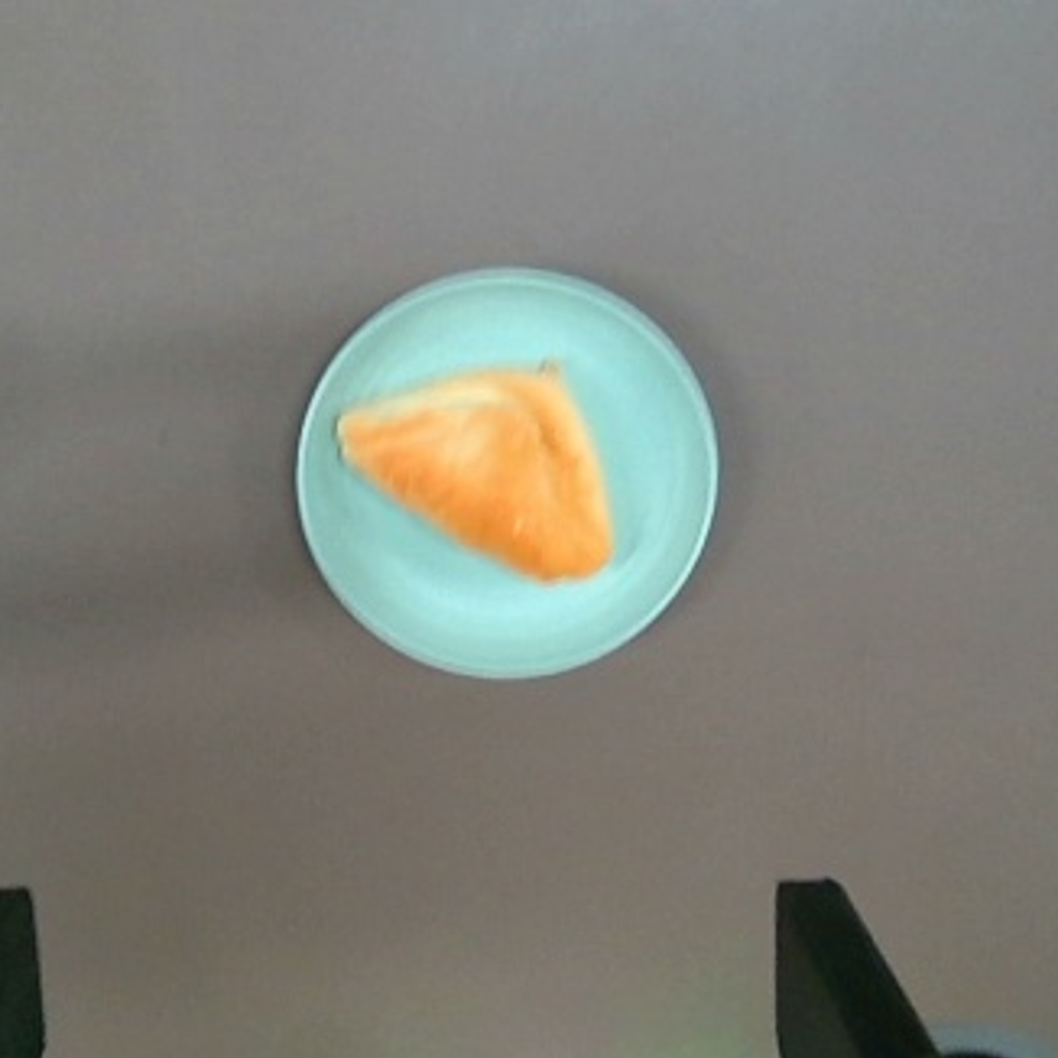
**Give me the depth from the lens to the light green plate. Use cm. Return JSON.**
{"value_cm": 62.1}

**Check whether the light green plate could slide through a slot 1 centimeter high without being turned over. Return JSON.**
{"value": false}

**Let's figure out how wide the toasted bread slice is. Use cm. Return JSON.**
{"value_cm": 10.2}

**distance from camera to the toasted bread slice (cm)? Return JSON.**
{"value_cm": 57.1}

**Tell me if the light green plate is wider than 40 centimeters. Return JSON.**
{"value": false}

